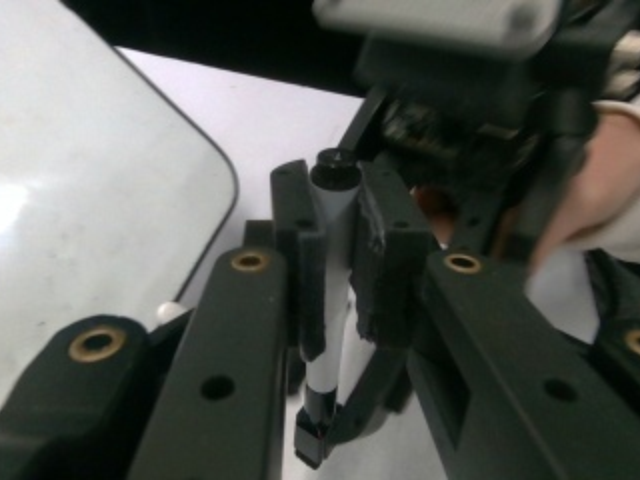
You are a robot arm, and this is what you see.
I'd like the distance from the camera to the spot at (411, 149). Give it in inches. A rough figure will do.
around 6 inches

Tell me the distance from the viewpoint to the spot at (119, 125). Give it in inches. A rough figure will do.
around 9 inches

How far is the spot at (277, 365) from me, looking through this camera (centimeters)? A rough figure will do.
around 6 centimeters

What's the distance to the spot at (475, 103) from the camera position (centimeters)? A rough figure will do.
around 11 centimeters

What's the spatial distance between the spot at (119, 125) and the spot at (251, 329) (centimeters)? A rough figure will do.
around 20 centimeters

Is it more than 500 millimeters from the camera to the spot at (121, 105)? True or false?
false

